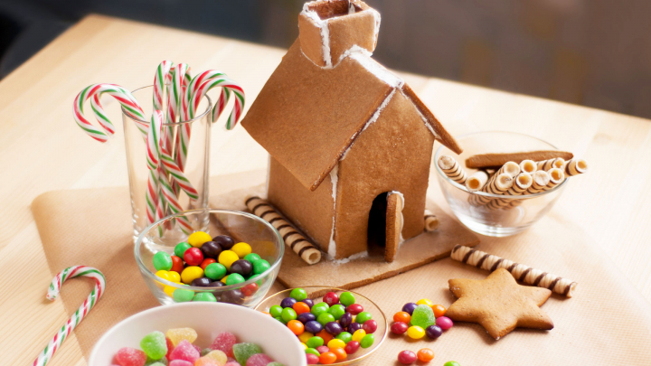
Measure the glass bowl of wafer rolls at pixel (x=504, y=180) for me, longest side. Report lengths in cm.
13.3 centimetres
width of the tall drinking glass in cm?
7.1 centimetres
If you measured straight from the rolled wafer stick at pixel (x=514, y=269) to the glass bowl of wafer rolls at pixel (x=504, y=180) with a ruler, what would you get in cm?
8.0 centimetres
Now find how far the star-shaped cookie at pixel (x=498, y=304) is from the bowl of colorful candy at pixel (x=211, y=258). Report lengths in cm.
24.6 centimetres
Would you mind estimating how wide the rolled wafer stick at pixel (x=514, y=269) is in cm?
1.2 centimetres
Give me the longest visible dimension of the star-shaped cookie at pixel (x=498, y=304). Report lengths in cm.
8.5 centimetres
